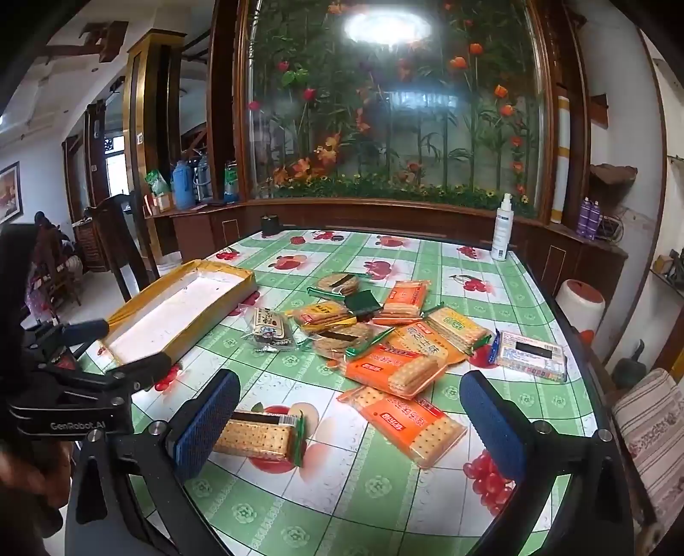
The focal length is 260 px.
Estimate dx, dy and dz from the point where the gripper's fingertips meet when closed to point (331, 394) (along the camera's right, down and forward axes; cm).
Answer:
(-2.1, 7.5, 14.9)

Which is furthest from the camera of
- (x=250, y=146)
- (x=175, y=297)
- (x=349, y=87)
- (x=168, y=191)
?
(x=168, y=191)

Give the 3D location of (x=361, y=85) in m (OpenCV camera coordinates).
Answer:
(0.068, -1.114, 1.077)

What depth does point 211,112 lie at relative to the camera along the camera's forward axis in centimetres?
126.1

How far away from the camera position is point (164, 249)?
1.915 meters

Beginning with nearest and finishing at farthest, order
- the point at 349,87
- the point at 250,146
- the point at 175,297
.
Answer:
the point at 175,297 → the point at 349,87 → the point at 250,146

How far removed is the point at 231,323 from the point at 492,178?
1426 millimetres

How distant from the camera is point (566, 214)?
1109mm

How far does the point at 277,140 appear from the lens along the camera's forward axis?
1.366m

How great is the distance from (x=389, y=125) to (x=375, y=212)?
50.1 centimetres

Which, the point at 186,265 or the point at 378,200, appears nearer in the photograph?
the point at 186,265

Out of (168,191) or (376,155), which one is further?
(168,191)

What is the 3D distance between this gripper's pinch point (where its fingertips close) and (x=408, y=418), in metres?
0.137

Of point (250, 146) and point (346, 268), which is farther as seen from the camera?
point (250, 146)

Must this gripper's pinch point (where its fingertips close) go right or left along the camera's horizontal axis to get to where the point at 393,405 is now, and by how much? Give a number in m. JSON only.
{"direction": "right", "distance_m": 0.043}

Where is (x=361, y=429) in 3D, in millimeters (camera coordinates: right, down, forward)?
(13, 135, 238)

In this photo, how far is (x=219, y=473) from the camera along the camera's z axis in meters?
0.184

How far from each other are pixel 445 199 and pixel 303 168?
81.6 cm

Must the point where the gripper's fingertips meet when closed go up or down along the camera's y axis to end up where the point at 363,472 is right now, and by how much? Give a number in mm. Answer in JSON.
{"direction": "down", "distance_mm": 123}

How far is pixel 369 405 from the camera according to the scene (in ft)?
0.795

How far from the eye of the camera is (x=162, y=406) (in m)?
0.242

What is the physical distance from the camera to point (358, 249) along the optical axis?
663 mm

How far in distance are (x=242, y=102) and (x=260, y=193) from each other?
2.115ft

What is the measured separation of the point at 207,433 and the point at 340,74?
1.591m

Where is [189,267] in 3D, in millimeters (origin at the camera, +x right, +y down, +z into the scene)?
(-352, -60, 505)

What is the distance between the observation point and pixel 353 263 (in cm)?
58.8

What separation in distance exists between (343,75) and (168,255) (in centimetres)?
192.1
